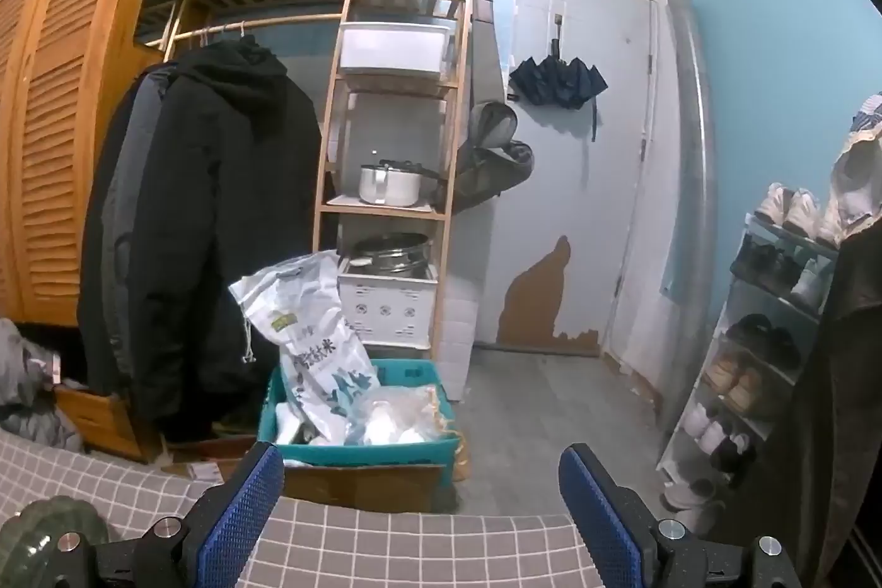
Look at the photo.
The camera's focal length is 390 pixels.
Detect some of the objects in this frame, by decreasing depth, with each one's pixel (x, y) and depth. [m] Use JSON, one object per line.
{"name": "black folded umbrella", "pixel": [553, 81], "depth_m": 1.218}
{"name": "shoe", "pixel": [697, 420], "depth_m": 0.968}
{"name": "shoe", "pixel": [721, 376], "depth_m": 0.885}
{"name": "shoe", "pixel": [717, 432], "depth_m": 0.877}
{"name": "teal plastic basket", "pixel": [393, 372], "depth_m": 0.876}
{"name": "white storage box", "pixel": [384, 311], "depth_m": 0.873}
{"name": "white cooking pot", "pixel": [388, 184], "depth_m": 0.822}
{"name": "shoe", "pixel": [742, 397], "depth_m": 0.794}
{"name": "white plastic rice bag", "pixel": [295, 303], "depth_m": 0.679}
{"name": "white storage box", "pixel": [419, 50], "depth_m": 0.630}
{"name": "black hooded jacket", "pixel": [227, 192], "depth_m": 0.622}

